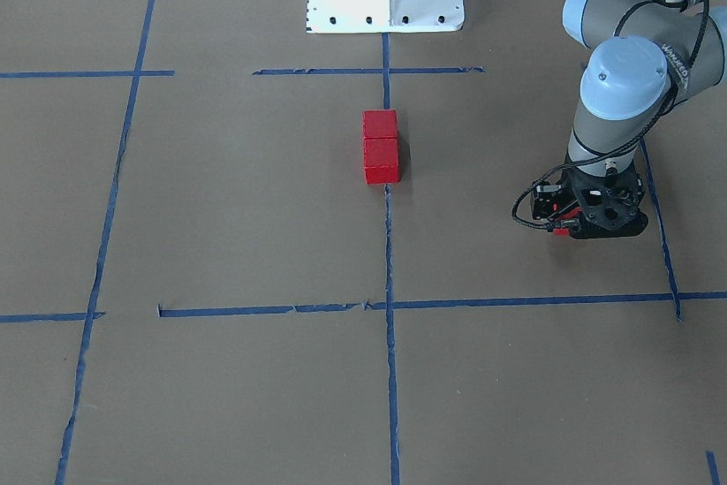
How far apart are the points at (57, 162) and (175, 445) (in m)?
0.460
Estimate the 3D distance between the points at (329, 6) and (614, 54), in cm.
59.8
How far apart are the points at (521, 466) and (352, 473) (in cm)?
20.9
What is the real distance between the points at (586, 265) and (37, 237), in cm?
77.4
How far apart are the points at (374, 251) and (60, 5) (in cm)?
69.1
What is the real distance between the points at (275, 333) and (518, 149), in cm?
45.4
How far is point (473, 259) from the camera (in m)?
0.871
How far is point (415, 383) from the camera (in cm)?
79.0
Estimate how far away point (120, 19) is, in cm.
101.2
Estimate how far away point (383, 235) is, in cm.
87.8
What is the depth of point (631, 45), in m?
0.591
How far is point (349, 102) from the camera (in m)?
0.968
